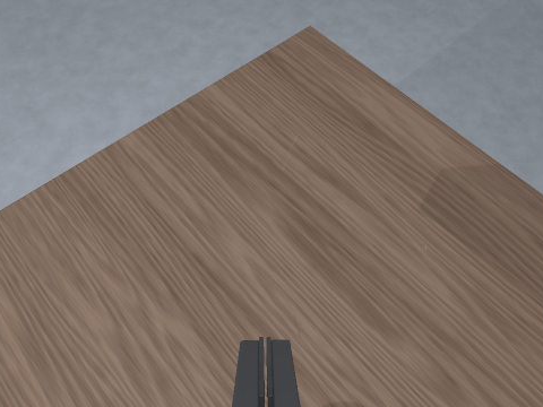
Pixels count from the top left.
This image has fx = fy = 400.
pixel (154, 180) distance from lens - 8 inches
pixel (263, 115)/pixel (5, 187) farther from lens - Pixel (5, 187)
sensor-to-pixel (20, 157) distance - 49 inches
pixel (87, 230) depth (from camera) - 8 inches
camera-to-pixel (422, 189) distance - 8 inches
